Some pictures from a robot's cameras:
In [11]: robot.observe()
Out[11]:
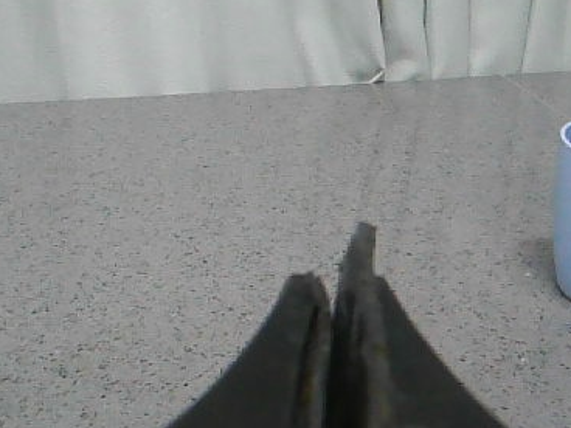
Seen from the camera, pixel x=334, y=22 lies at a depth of 0.824 meters.
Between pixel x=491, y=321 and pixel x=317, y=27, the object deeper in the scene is pixel x=317, y=27.
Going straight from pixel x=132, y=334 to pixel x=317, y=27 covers 0.474 meters.
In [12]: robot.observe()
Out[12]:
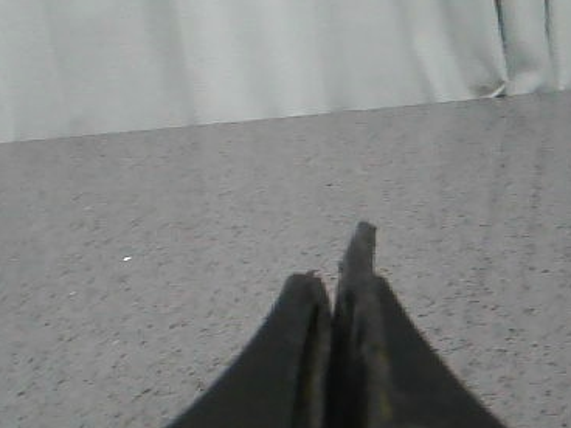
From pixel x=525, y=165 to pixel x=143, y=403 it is 0.392 meters.
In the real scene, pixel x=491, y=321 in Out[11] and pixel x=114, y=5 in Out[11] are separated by 0.508 meters, point to point.
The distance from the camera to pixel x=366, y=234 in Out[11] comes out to 0.141 meters.
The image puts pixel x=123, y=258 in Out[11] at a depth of 0.526 meters.
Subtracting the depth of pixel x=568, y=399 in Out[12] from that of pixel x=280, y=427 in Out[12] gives -0.309 meters.
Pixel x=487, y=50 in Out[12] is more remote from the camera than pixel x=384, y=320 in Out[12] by 0.692 meters.
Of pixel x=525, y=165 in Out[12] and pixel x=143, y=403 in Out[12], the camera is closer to pixel x=143, y=403 in Out[12].
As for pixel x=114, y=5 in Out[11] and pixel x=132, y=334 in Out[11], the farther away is pixel x=114, y=5 in Out[11].
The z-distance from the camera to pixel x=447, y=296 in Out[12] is 0.476 meters.
